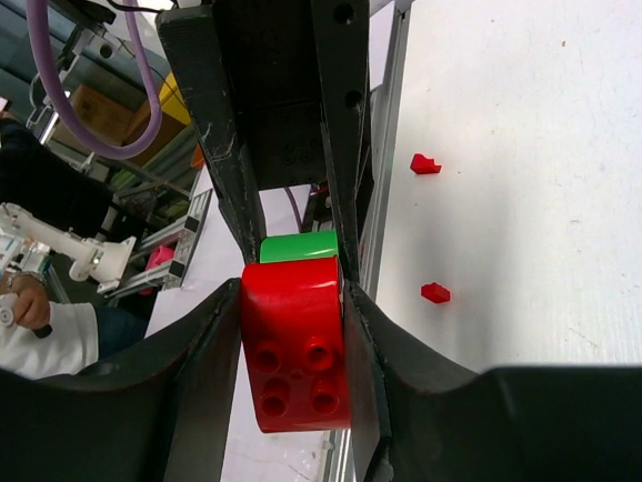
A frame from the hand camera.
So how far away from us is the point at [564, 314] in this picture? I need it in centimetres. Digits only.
32.3

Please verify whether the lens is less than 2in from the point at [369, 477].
no

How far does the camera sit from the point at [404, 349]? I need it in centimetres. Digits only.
8.9

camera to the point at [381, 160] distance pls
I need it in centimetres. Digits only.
57.0

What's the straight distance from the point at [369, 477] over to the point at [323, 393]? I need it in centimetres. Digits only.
6.0

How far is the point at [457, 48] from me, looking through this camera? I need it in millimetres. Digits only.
549

